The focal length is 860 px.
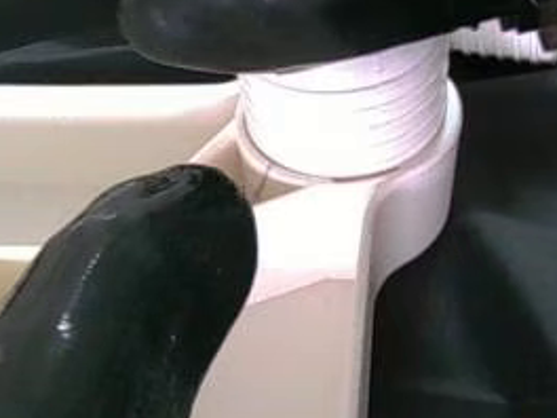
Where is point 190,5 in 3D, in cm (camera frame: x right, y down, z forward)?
(-1.5, -3.4, 14.6)

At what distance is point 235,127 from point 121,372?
0.515ft

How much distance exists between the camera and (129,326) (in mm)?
71

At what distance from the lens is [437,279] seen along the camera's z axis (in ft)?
0.773

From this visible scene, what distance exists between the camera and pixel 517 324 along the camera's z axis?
22.3 cm

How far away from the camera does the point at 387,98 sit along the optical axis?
0.191m

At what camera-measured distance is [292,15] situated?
0.142 meters

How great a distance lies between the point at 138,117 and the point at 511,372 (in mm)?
126

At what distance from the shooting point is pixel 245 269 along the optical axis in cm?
10.0

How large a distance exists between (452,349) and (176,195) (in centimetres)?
14.7

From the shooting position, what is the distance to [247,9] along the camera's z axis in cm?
14.3

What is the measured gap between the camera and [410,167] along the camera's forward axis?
0.688 feet

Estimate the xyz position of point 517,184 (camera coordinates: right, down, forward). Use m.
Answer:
(0.074, -0.007, 0.257)

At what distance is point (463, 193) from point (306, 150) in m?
0.074

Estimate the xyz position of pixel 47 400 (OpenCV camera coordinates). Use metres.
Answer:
(-0.016, 0.013, 0.063)

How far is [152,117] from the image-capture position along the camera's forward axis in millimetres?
253

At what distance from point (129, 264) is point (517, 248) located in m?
0.184
